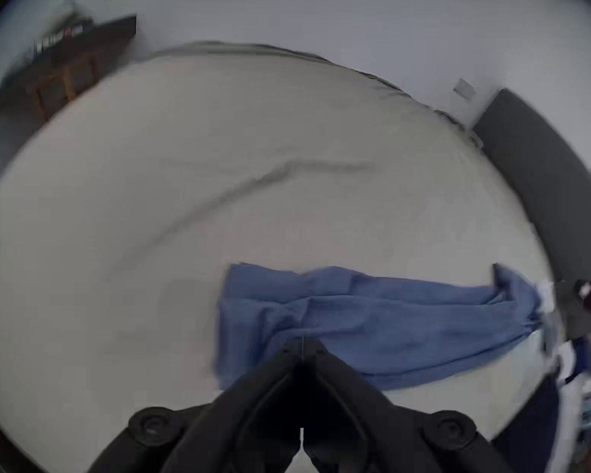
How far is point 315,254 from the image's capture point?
22.3 centimetres

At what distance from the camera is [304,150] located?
322 millimetres

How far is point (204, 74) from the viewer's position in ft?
1.470

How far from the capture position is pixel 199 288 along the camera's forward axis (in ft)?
0.567

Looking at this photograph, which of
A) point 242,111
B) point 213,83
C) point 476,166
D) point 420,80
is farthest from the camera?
point 420,80

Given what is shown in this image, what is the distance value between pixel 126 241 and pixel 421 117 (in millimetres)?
1014

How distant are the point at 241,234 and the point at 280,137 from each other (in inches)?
7.76

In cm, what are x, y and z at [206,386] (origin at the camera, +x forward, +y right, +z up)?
(13.1, -7.1, -11.4)

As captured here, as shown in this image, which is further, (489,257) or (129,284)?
(489,257)

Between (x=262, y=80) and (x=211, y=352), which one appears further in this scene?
(x=262, y=80)

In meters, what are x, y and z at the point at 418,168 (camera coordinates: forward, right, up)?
(0.409, 0.268, 0.153)

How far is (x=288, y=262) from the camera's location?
0.689 ft

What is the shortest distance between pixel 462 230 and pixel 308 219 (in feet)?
1.065

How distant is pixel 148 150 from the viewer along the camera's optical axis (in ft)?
0.814

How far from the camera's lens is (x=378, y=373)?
0.558 feet

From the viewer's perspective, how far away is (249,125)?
327 mm

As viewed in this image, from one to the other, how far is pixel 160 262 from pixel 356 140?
38.9 centimetres

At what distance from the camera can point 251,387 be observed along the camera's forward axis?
62 millimetres

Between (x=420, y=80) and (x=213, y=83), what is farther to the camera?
(x=420, y=80)

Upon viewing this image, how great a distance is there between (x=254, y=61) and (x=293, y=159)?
59.8 centimetres

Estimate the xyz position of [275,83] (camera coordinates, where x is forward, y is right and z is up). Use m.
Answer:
(0.480, -0.057, 0.407)

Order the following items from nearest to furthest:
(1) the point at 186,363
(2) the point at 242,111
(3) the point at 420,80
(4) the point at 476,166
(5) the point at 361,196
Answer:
1. (1) the point at 186,363
2. (5) the point at 361,196
3. (2) the point at 242,111
4. (4) the point at 476,166
5. (3) the point at 420,80

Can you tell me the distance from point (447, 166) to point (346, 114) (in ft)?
1.042
